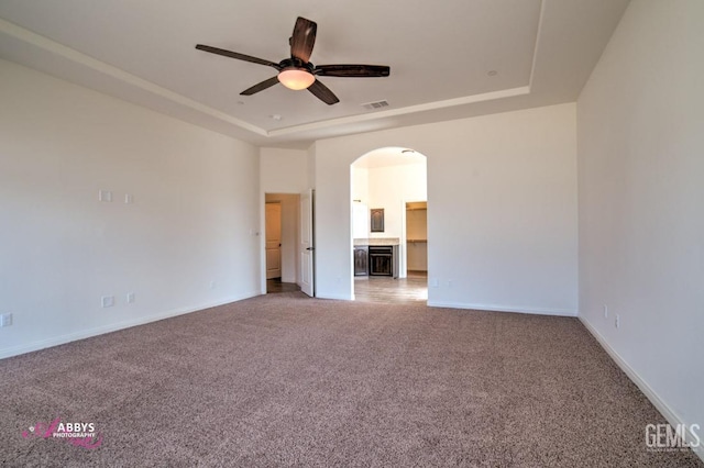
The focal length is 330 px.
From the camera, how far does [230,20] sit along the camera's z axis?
286 centimetres

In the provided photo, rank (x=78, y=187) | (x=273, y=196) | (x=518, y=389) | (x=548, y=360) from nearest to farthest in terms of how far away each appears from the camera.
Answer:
(x=518, y=389) → (x=548, y=360) → (x=78, y=187) → (x=273, y=196)

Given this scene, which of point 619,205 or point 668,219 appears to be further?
point 619,205

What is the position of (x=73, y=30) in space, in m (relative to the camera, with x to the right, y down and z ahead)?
(-2.46, -1.80, 2.94)

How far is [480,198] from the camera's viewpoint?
5.04m

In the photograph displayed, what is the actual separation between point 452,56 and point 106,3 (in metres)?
3.10

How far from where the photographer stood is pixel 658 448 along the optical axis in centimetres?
178

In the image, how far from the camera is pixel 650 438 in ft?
6.11

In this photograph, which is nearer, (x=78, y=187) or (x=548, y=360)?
(x=548, y=360)

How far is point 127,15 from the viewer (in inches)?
109

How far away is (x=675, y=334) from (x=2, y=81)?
19.2 feet

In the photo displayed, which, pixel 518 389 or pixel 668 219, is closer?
pixel 668 219

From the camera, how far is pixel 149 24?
2891 mm

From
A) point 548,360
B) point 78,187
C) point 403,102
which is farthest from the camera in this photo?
point 403,102

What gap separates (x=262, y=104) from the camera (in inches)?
185

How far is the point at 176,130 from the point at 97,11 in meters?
2.37

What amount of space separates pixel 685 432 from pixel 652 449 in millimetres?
241

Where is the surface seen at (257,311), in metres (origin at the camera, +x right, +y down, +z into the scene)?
(-1.45, 1.19, 5.12)

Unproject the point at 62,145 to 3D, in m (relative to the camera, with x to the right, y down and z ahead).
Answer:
(-3.21, -0.98, 3.68)

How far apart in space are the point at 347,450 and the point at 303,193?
5.47 metres

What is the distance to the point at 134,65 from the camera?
3.56 meters

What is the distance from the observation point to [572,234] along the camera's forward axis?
179 inches

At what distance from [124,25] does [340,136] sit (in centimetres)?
352
